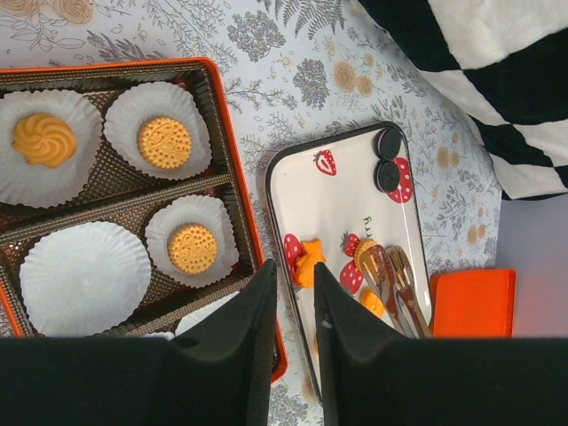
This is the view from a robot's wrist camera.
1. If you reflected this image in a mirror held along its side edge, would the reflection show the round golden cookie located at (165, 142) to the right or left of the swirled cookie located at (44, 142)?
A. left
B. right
A
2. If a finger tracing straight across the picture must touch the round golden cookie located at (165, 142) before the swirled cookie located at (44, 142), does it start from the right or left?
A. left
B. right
B
